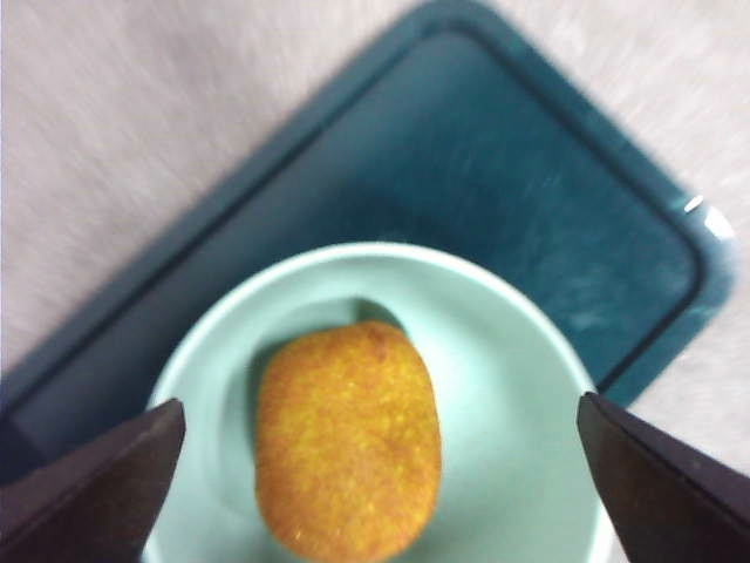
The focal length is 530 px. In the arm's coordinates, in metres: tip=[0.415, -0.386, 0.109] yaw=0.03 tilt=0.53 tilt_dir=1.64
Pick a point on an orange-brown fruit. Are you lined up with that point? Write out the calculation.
Orange-brown fruit: at (348, 440)
Where the gripper would land: (389, 403)
Offset right in the picture ≈ -0.011 m
Offset up in the picture ≈ -0.010 m
Picture right, in the arm's axes = (cos(yaw), sin(yaw)) = (cos(0.03), sin(0.03)) = (1.000, 0.030)
Picture up, in the arm's axes = (-sin(yaw), cos(yaw)) = (-0.030, 1.000)
Move = offset right × picture right + offset up × picture up = -0.011 × (1.000, 0.030) + (-0.010) × (-0.030, 1.000) = (-0.011, -0.010) m
Target = tip + move = (0.415, -0.386) + (-0.011, -0.010) = (0.404, -0.396) m
Distance to move = √((-0.011)² + (-0.010)²) = 0.015 m
Lined up (within 0.02 m)? 0.015 < 0.02, so yes
